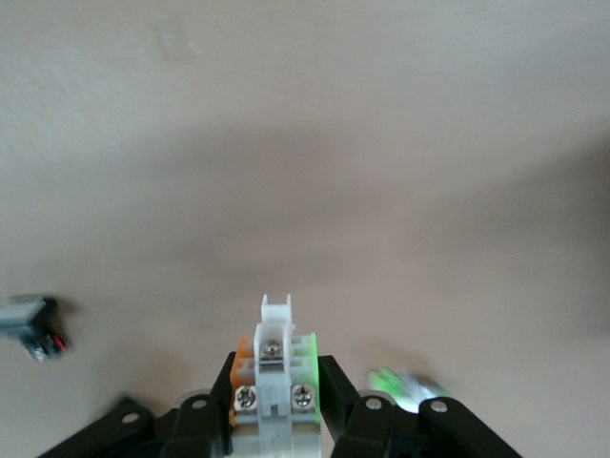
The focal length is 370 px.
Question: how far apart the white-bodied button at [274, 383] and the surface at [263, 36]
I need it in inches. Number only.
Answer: 8.7

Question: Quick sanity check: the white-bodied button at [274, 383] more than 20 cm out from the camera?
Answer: No

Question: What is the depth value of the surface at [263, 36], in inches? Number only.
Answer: 9.7

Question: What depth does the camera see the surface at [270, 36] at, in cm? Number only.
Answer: 24.6

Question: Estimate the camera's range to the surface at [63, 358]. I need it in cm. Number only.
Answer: 37.3

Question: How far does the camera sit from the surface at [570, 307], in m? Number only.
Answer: 0.309

